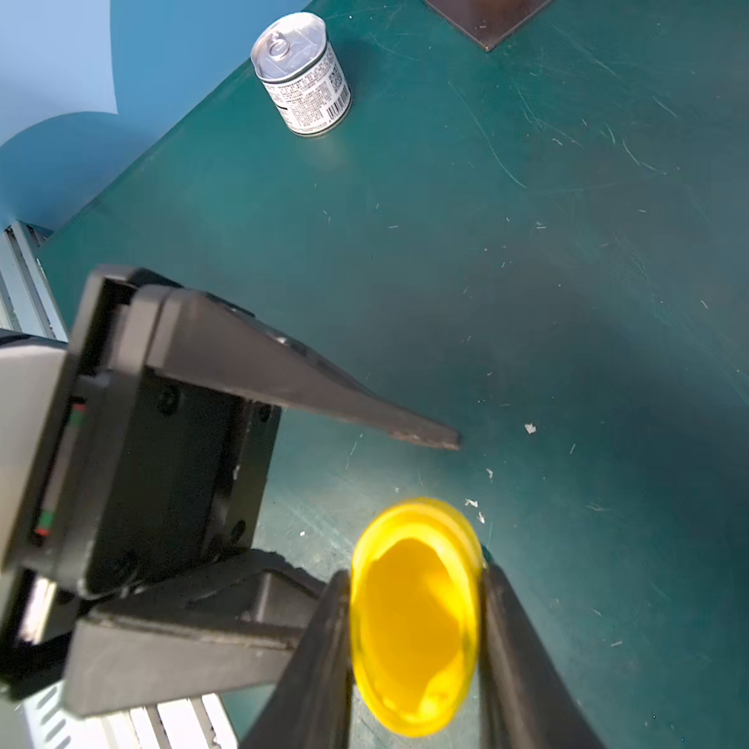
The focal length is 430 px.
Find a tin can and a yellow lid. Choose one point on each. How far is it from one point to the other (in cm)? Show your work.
Tin can: pixel (300, 72), depth ≈ 37.4 cm
Yellow lid: pixel (417, 558), depth ≈ 8.8 cm
Difference in the image plane ≈ 28.8 cm
Depth difference = 37.4 − 8.8 = 28.6 cm
Distance = √(difference in the image plane² + depth difference²) = √(28.8² + 28.6²) = 40.6 cm
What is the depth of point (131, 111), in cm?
48.5
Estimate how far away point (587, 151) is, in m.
0.346
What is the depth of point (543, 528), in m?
0.266
